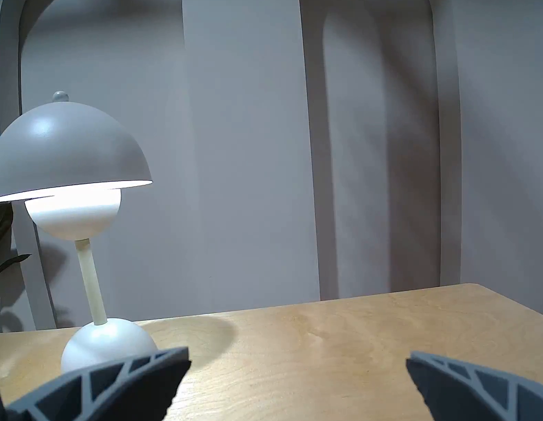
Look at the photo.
(1) Depth of the spot at [470, 20] minus depth of the spot at [72, 161] (cm)?
Solution: About 139 centimetres
(2) For this image, determine the depth of the spot at [188, 37]. Use cm.
Solution: About 147 centimetres
(3) What is the direct line distance between the spot at [415, 257] and the spot at [470, 20] (cm)?
Solution: About 136 centimetres
(4) Looking at this photo, what's the depth of the spot at [414, 224] (cm)?
Solution: About 188 centimetres
(5) In this picture, how far from the camera is the spot at [254, 243] (cm)?
Solution: About 157 centimetres
(6) Kindly provide the distance between the spot at [141, 69] and the spot at [72, 161]. Use cm.
Solution: About 151 centimetres
(7) What is the distance between the camera and the spot at [415, 257] (cm)?
Solution: About 189 centimetres
(8) How much distance lies between the spot at [188, 37] and the spot at [414, 224], point to point (cm)?
Solution: About 150 centimetres
